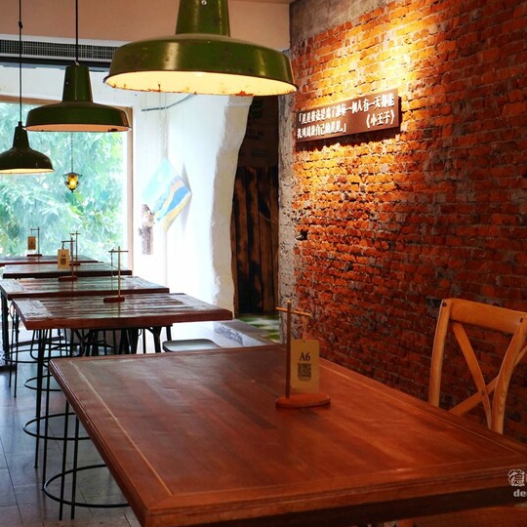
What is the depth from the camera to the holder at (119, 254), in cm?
356.1
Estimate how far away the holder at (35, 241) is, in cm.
626.2
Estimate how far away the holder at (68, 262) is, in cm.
477.8
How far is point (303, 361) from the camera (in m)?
1.819
